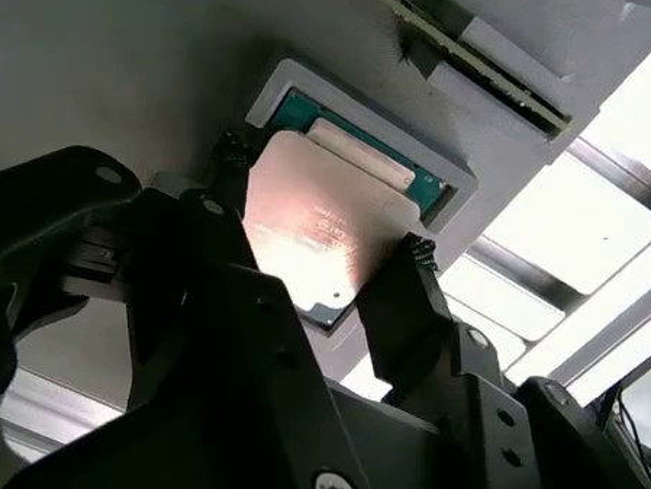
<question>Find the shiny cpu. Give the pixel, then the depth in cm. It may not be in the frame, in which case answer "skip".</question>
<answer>(312,221), 14.6 centimeters</answer>
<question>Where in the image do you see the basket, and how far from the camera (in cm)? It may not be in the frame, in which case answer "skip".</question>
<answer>skip</answer>
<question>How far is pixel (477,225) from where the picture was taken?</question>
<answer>It's roughly 16.5 centimeters from the lens.</answer>
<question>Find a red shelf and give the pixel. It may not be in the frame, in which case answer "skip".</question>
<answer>skip</answer>
